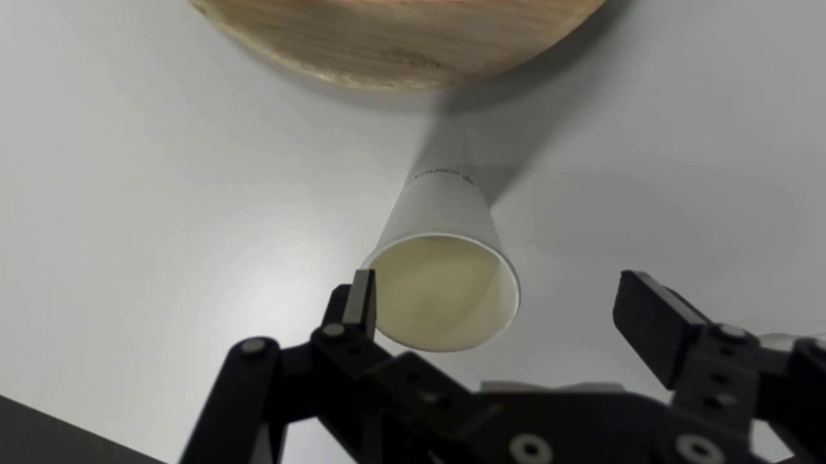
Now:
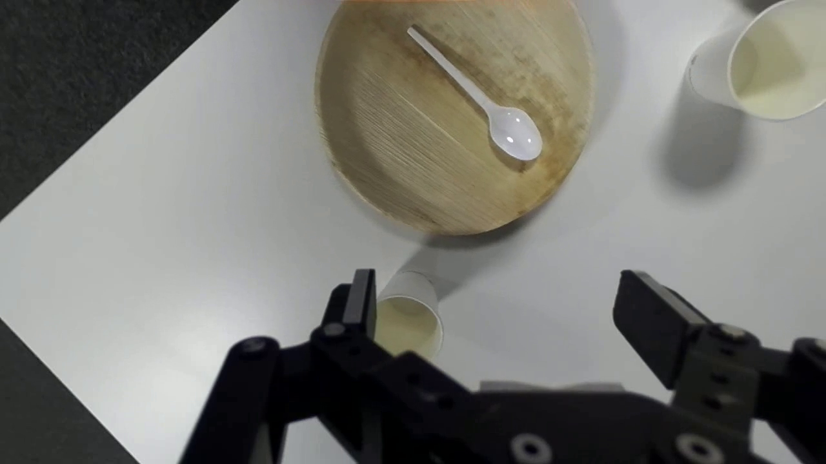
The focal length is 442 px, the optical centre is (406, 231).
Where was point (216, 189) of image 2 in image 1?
[69, 133]
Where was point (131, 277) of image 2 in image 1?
[50, 293]
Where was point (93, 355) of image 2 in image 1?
[76, 387]
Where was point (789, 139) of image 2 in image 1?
out of view
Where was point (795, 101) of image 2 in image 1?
out of view
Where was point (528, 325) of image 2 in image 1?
[659, 199]
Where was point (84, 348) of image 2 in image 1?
[61, 383]
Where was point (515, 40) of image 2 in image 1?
out of view
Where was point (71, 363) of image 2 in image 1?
[60, 400]
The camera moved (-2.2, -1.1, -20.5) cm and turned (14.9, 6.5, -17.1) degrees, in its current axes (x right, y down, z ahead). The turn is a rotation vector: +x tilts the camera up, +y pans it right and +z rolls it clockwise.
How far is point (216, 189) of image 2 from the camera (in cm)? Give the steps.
Same point in image 1: (69, 133)
Lens distortion: small
With the camera's turn undone = (69, 133) rotated by (-14.9, -6.5, 17.1) degrees = (34, 139)
Parallax in x = 34 - 216 = -182 px
Pixels from centre = 34 - 406 = -372 px
Depth = (focal length * move right - pixels from centre * move ahead) / parallax = (442 * (-2.2) - (-372) * (-20.5)) / (-182) = (-972.4 - 7626) / (-182) = -8598.4 / (-182) = 47.2 cm
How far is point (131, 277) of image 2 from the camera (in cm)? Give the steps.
Same point in image 1: (50, 293)
Lens distortion: small
With the camera's turn undone = (50, 293) rotated by (-14.9, -6.5, 17.1) degrees = (-81, 292)
Parallax in x = -81 - 131 = -212 px
Pixels from centre = -81 - 406 = -487 px
Depth = (focal length * move right - pixels from centre * move ahead) / parallax = (442 * (-2.2) - (-487) * (-20.5)) / (-212) = (-972.4 - 9983.5) / (-212) = -10955.9 / (-212) = 51.7 cm
